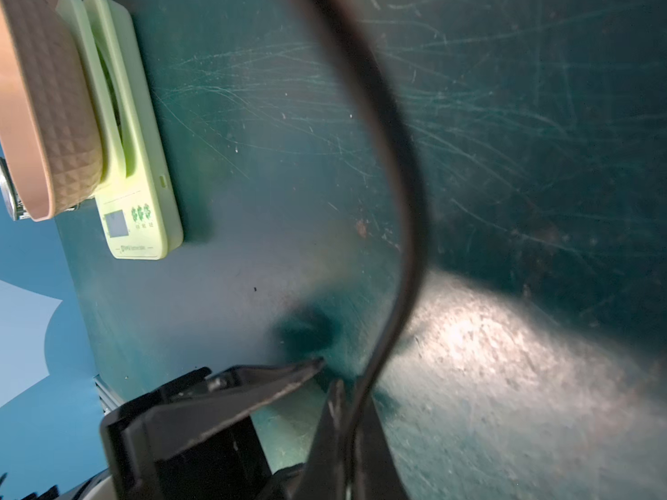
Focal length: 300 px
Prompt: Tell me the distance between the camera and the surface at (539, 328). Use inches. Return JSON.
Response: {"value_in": 4.0}

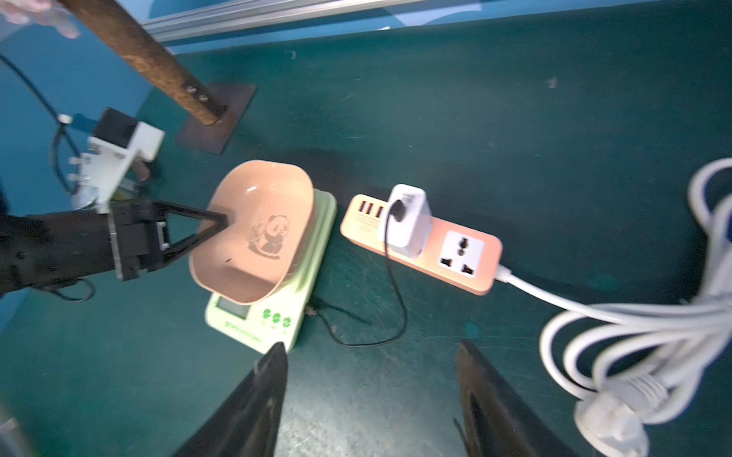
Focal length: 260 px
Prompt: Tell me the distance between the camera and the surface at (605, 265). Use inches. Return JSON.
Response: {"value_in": 8.9}

